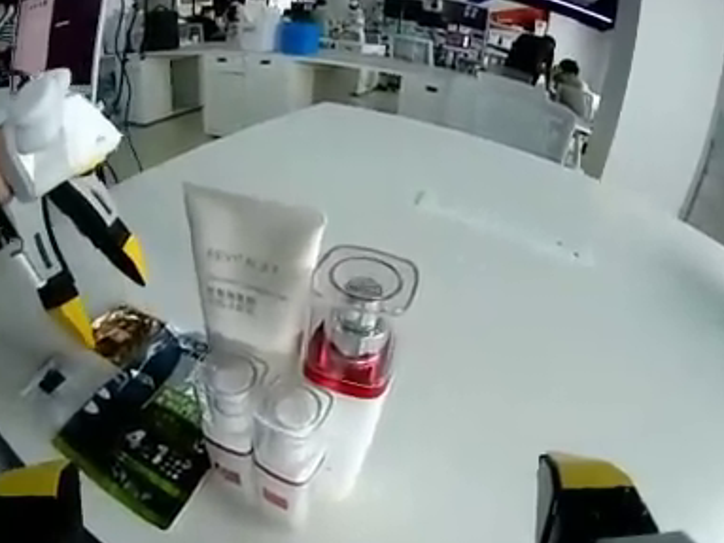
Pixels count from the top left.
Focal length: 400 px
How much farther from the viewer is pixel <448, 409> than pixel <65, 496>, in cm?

23.6

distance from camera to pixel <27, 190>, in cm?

18.5

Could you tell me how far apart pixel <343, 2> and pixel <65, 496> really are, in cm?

603.5

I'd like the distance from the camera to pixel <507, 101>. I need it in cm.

117.8

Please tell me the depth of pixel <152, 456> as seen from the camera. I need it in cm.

22.0

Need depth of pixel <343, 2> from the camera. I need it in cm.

471.8

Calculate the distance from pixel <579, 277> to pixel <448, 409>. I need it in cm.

32.9

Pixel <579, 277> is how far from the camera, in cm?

50.4

